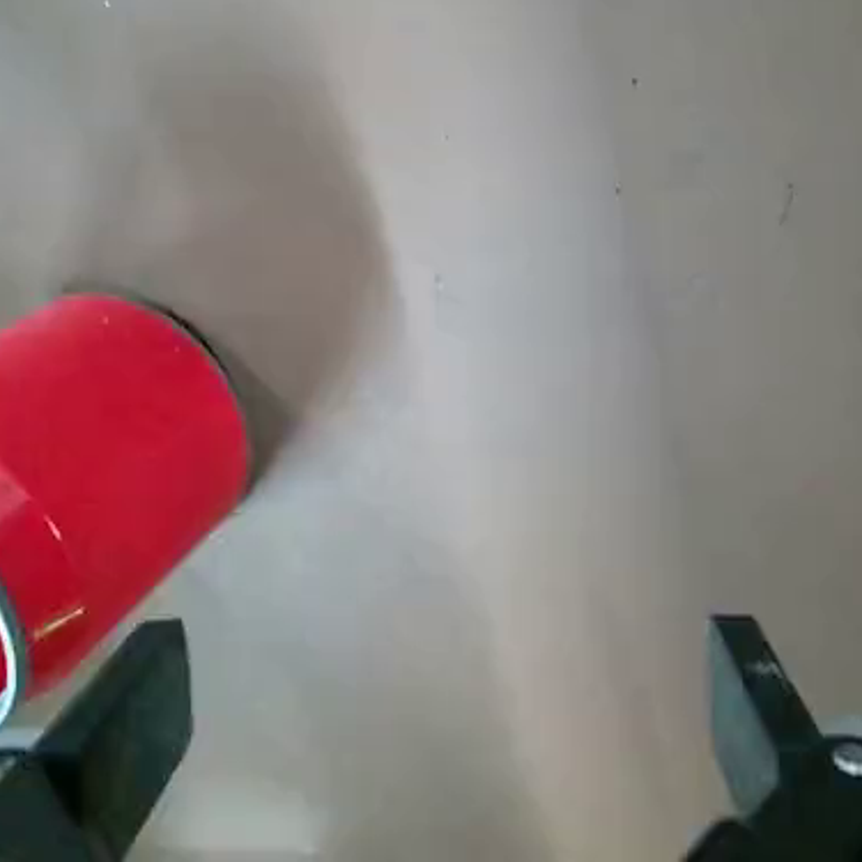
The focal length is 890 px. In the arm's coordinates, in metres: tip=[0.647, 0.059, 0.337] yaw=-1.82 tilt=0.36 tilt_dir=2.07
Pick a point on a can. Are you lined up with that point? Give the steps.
Can: at (33, 470)
Spot straight below the gripper: (664, 199)
Offset right in the image ≈ -0.275 m
Offset up in the image ≈ -0.110 m
Image right, in the arm's axes = (cos(yaw), sin(yaw)) = (cos(-1.82), sin(-1.82)) = (-0.247, -0.969)
Image up, in the arm's axes = (-sin(yaw), cos(yaw)) = (0.969, -0.247)
Move = offset right · image right + offset up · image up = -0.275 · (-0.247, -0.969) + (-0.110) · (0.969, -0.247) = (-0.039, 0.294) m
Target = tip + move = (0.647, 0.059) + (-0.039, 0.294) = (0.608, 0.353) m
Distance to move = √((-0.039)² + 0.294²) = 0.297 m
Lined up (within 0.02 m)? 0.297 ≥ 0.02, so no
